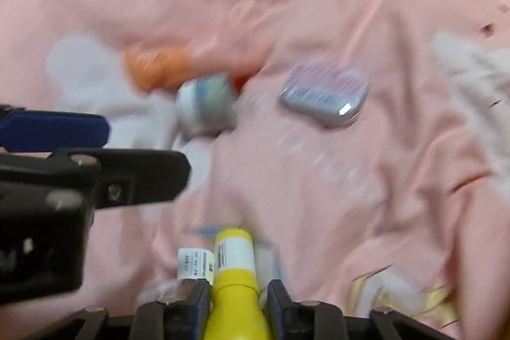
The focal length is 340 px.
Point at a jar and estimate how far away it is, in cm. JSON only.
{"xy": [206, 106], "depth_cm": 21.9}
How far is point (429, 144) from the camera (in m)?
0.18
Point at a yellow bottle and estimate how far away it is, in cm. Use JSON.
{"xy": [235, 305], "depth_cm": 11.7}
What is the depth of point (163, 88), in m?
0.23
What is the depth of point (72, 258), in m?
0.07
